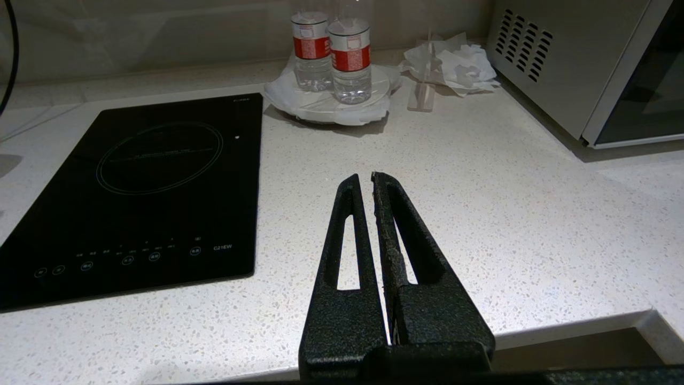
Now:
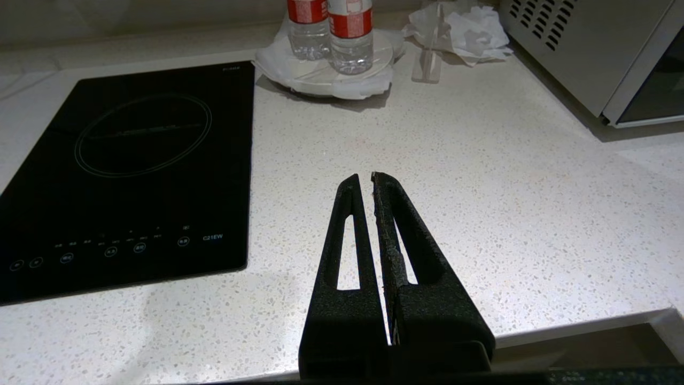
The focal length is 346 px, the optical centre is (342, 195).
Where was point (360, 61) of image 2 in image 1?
[359, 92]
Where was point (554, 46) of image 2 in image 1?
[536, 78]
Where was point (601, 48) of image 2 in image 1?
[576, 78]
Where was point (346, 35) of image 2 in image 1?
[347, 69]
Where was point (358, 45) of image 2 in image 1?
[358, 77]
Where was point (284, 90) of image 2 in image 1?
[290, 118]
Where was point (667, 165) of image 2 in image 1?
[645, 182]
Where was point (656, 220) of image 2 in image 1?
[636, 231]
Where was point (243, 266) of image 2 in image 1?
[251, 273]
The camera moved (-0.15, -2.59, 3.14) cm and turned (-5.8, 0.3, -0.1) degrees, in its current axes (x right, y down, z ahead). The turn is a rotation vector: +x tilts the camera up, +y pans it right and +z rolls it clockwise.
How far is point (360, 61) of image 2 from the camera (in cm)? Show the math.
In image 1: (359, 92)
Lens distortion: small
Corrected for the turn = (359, 92) rotated by (5.8, -0.3, 0.1) degrees = (358, 53)
Disparity in y = 53 − 61 = -8 px, too small to triangulate
Estimated depth ≈ 52.2 cm
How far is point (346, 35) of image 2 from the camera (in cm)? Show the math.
In image 1: (347, 69)
Lens distortion: small
Corrected for the turn = (347, 69) rotated by (5.8, -0.3, 0.1) degrees = (346, 28)
Disparity in y = 28 − 35 = -7 px, too small to triangulate
Estimated depth ≈ 48.5 cm
